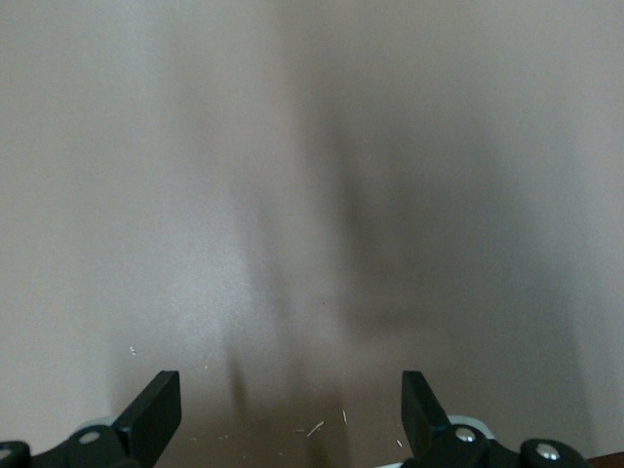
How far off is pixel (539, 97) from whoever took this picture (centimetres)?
29.1 centimetres
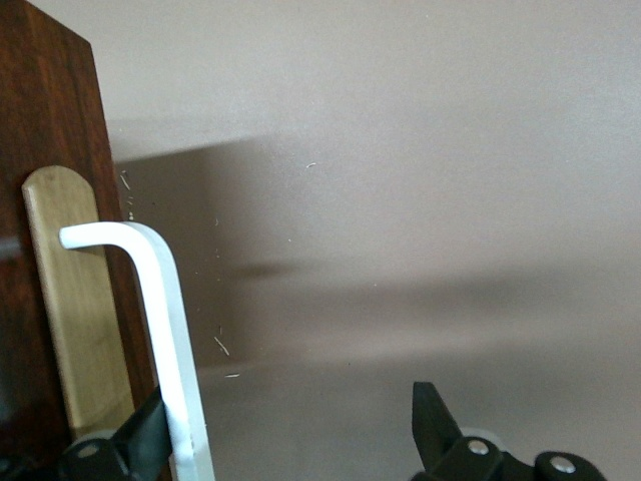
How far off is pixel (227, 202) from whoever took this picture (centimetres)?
28.2 centimetres
